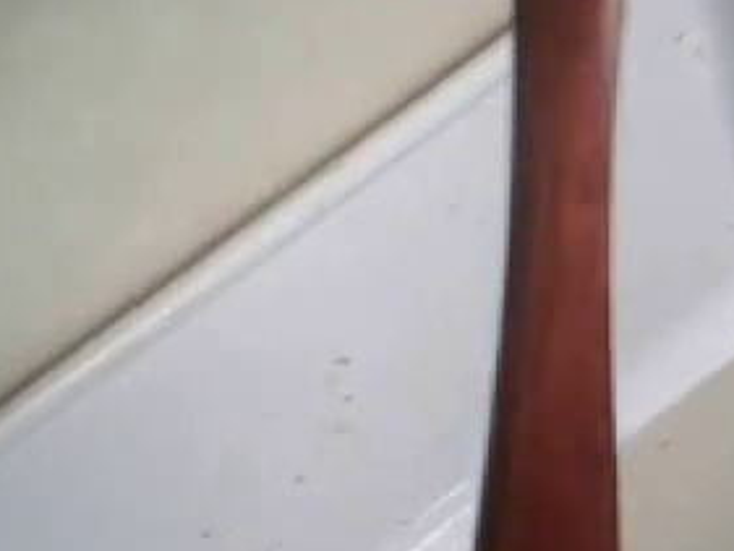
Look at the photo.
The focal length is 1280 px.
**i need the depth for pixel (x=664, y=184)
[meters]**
It's roughly 0.331 meters from the lens.

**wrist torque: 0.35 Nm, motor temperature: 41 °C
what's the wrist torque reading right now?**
the wrist torque is 0.35 Nm.

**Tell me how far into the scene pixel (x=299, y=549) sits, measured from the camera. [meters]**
I'd say 0.368 meters.

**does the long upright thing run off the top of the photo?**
yes, it goes past the top edge.

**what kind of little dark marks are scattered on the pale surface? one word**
specks

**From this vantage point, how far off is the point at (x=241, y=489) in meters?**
That's 0.329 meters.

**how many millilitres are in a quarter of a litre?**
there are 250 millilitres in a quarter of a litre.

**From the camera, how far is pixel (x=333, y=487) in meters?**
Roughly 0.351 meters.

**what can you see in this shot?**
a long reddish-brown piece, a white surface with a raised edge, and some plain beige areas.

